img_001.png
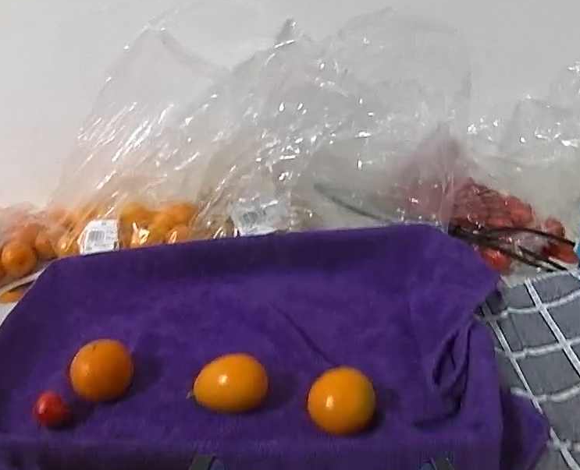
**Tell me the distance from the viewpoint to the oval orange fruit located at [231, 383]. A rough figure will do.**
Estimated at 24 centimeters.

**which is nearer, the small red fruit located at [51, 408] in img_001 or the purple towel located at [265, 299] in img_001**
The small red fruit is nearer the lens.

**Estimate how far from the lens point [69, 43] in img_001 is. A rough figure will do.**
The depth is 47 centimeters.

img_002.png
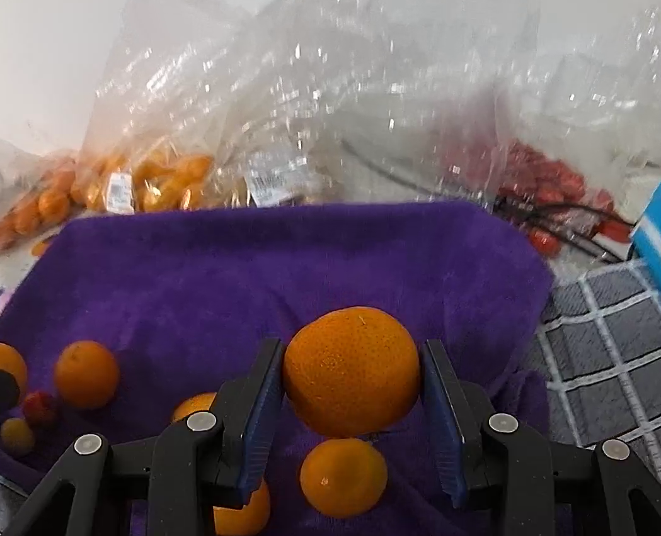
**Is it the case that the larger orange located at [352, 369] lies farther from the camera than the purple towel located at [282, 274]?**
No.

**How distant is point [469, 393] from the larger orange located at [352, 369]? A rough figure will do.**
That's roughly 3 centimeters.

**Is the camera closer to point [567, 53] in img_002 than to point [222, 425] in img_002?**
No.

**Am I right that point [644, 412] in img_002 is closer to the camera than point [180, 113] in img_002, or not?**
Yes.

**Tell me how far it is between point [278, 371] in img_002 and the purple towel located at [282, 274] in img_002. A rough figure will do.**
Estimated: 15 centimeters.

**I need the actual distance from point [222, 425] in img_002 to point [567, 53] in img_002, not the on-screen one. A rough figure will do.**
Straight line: 41 centimeters.

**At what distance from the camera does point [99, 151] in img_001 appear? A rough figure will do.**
It's roughly 44 centimeters from the lens.

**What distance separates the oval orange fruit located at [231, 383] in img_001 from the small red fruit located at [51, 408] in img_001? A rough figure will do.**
The distance is about 12 centimeters.

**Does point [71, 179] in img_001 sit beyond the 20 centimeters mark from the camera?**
Yes.

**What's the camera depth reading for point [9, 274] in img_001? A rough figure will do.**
Its depth is about 46 centimeters.

